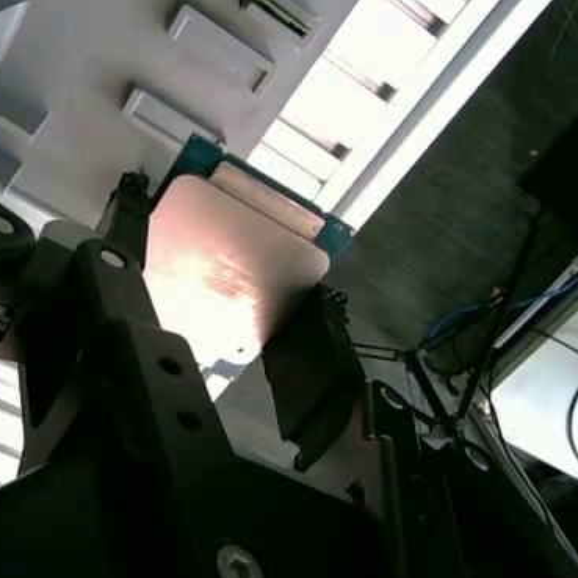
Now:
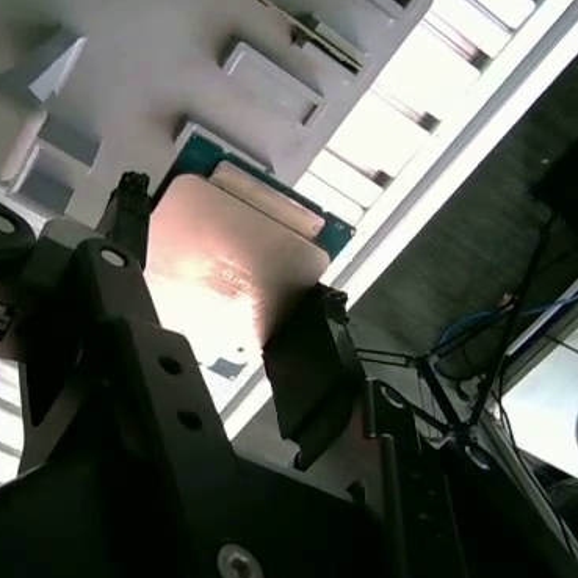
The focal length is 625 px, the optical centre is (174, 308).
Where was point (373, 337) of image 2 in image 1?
[362, 331]
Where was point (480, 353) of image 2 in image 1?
[468, 346]
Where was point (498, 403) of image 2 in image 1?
[488, 397]
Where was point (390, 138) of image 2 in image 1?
[347, 108]
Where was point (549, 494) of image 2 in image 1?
[539, 490]
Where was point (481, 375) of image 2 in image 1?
[470, 369]
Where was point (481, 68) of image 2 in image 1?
[437, 34]
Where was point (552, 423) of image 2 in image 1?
[542, 418]
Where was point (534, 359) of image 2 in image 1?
[523, 353]
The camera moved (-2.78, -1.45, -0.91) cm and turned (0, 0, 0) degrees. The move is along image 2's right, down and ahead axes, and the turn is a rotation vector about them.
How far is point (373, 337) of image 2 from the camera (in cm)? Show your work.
In image 1: (362, 331)
Lens distortion: small
Without the rotation = (362, 331) rotated by (0, 0, 0) degrees = (362, 331)
Parallax in x = 362 - 373 = -11 px
Pixels from centre = 362 - 174 = 188 px
Depth = (focal length * move right - pixels from centre * move ahead) / parallax = (625 * (-2.78) - 188 * (-0.91)) / (-11) = (-1737.5 - (-171.08)) / (-11) = -1566.42 / (-11) = 142.4 cm
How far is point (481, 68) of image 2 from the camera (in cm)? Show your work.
In image 1: (437, 34)
Lens distortion: small
Without the rotation = (437, 34) rotated by (0, 0, 0) degrees = (437, 34)
Parallax in x = 437 - 481 = -44 px
Pixels from centre = 437 - 174 = 263 px
Depth = (focal length * move right - pixels from centre * move ahead) / parallax = (625 * (-2.78) - 263 * (-0.91)) / (-44) = (-1737.5 - (-239.33)) / (-44) = -1498.17 / (-44) = 34.0 cm
